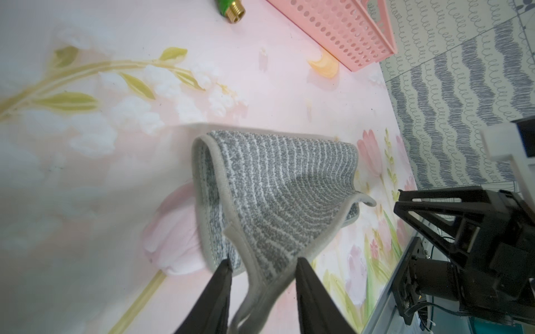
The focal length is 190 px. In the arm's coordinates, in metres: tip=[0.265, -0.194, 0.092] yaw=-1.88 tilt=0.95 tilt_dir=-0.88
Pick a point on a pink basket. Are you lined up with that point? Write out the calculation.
Pink basket: pixel (337, 22)
Spot straight below the gripper: (206, 250)
Offset right in the image ≈ 0.175 m
Offset up in the image ≈ 0.316 m
Image right, in the arm's axes = (cos(yaw), sin(yaw)) = (cos(-1.88), sin(-1.88)) = (-0.304, -0.953)
Image up, in the arm's axes = (-sin(yaw), cos(yaw)) = (0.953, -0.304)
Move = offset right × image right + offset up × image up = 0.175 × (-0.304, -0.953) + 0.316 × (0.953, -0.304) = (0.248, -0.263) m
Target = tip + move = (0.265, -0.194) + (0.248, -0.263) = (0.513, -0.457) m
Length of the move = √(0.248² + (-0.263)²) = 0.361 m
Lined up (within 0.02 m)? 0.361 ≥ 0.02, so no
